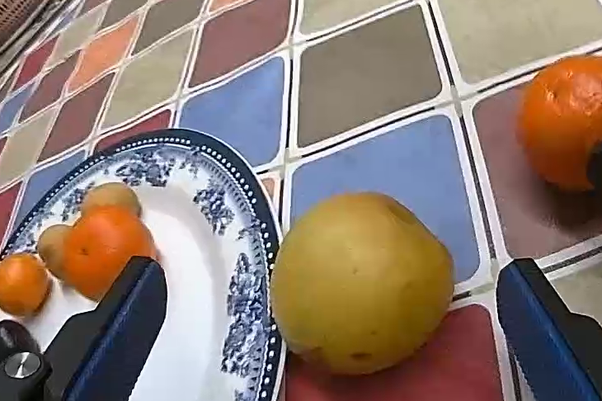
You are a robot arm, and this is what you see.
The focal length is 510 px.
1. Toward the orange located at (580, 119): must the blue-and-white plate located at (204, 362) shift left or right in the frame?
right
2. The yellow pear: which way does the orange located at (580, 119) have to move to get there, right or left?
left
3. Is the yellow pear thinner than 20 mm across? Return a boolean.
False
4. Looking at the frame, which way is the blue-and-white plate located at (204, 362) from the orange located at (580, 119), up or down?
down
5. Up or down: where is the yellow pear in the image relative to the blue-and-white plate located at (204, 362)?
up
